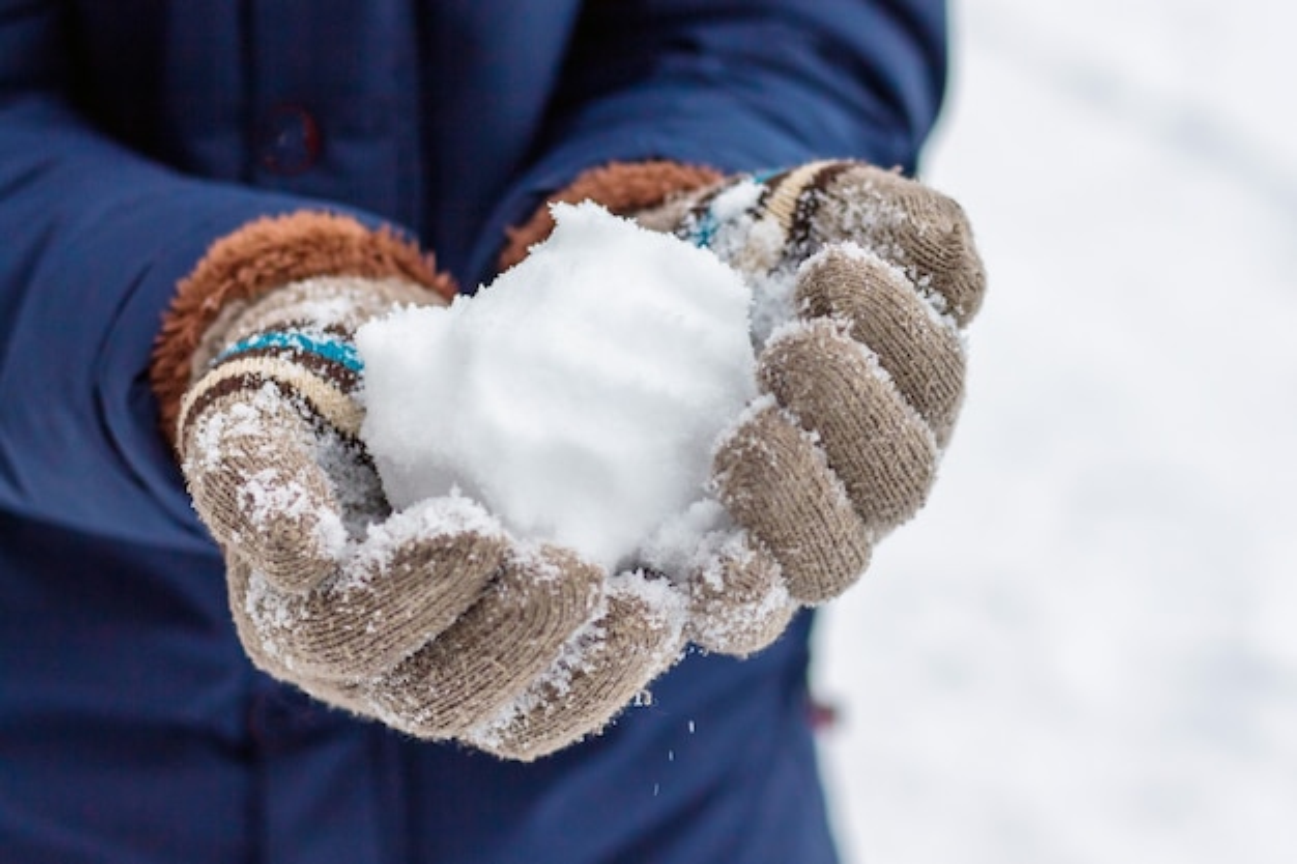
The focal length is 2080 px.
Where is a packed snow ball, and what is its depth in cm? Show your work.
Pixel: (568, 386)
Edge pixels: (369, 448), (746, 328)
Span in the image = sqrt((746 - 369)^2 + (448 - 328)^2) = 396 px
Actual span ≈ 12.3 cm
Distance = focal length * actual span / span in the image = 2080 * 12.3 / 396 = 64.6 cm
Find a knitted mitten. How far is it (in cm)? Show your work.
Pixel: (338, 529)
Edge pixels: (193, 272), (554, 749)
Span in the image = sqrt((554 - 193)^2 + (749 - 272)^2) = 598 px
Actual span ≈ 17.2 cm
Distance = focal length * actual span / span in the image = 2080 * 17.2 / 598 = 59.8 cm
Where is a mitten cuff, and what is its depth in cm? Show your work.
Pixel: (268, 272)
Edge pixels: (154, 342), (386, 228)
Span in the image = sqrt((386 - 154)^2 + (342 - 228)^2) = 258 px
Actual span ≈ 8.8 cm
Distance = focal length * actual span / span in the image = 2080 * 8.8 / 258 = 70.9 cm
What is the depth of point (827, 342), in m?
0.61
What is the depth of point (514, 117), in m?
0.83
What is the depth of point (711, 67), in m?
0.87
